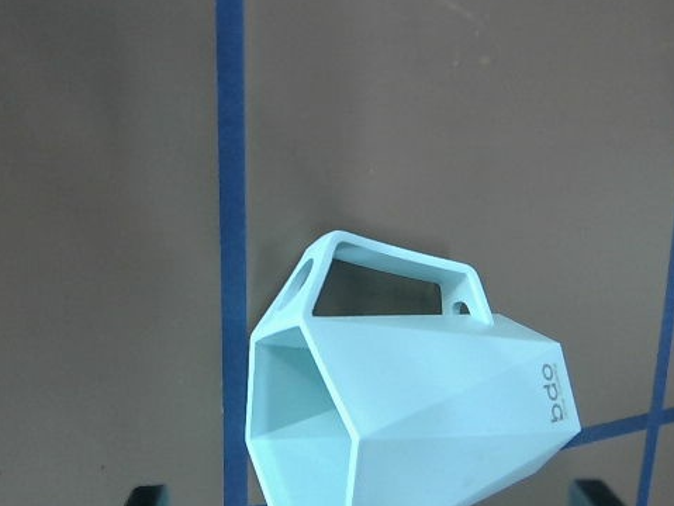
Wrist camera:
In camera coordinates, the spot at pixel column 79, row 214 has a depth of 21.3 cm.
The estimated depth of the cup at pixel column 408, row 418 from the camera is 19.8 cm.
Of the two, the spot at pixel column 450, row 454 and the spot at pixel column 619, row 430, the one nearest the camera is the spot at pixel column 450, row 454.
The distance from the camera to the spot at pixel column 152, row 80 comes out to 21.6 cm.
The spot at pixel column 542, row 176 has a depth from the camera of 29.9 cm.
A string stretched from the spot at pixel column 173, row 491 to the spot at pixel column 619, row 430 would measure 24.3 cm.
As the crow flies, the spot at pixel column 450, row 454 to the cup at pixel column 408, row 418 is 2.1 cm.
